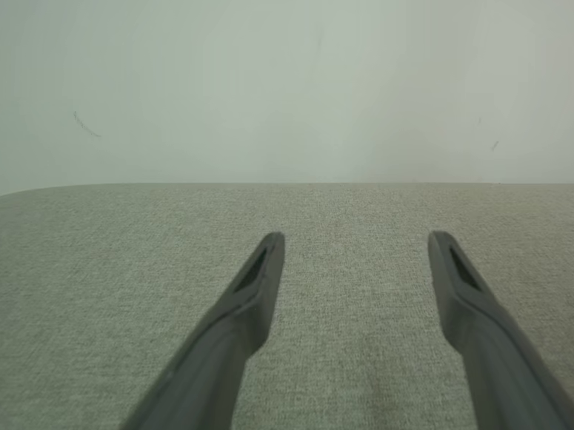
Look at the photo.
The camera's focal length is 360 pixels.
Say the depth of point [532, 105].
approx. 44 cm

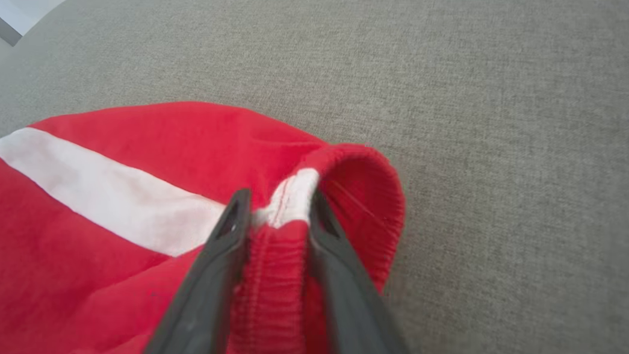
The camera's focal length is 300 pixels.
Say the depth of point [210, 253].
approx. 8 cm

